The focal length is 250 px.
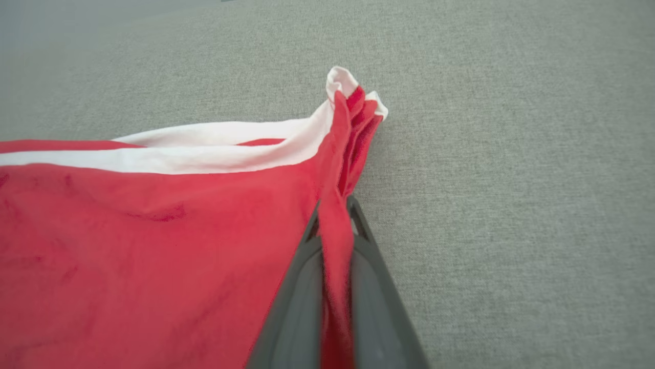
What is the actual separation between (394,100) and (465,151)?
59 mm

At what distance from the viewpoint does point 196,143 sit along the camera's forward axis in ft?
0.566

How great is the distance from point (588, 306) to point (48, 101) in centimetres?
43.8

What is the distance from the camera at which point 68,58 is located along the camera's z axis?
27.0 centimetres

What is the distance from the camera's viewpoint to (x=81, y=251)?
0.149 m

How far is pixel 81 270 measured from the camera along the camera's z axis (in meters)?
0.147

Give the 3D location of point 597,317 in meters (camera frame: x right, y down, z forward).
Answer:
(0.125, 0.062, 0.110)

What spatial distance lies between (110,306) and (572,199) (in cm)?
26.0

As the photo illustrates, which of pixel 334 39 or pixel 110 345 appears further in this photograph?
pixel 334 39

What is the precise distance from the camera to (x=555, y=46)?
0.610 feet

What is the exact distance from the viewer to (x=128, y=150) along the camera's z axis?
17.4 centimetres

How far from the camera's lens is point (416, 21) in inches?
8.47

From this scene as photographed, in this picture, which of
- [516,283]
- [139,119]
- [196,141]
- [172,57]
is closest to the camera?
[516,283]

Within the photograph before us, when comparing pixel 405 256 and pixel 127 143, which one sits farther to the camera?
pixel 127 143

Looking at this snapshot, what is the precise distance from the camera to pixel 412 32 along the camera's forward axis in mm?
209

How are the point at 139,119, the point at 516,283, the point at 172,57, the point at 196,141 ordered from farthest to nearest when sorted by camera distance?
the point at 172,57 > the point at 139,119 > the point at 196,141 > the point at 516,283

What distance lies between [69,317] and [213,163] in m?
0.119

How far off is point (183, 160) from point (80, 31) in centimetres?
32.3

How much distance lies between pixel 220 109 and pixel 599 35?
0.306 meters

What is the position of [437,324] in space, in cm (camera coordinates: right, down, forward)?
(5.2, 6.8, 12.0)

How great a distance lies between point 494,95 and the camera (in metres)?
0.170

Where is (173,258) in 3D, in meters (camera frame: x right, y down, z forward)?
(-0.083, 0.040, 0.134)
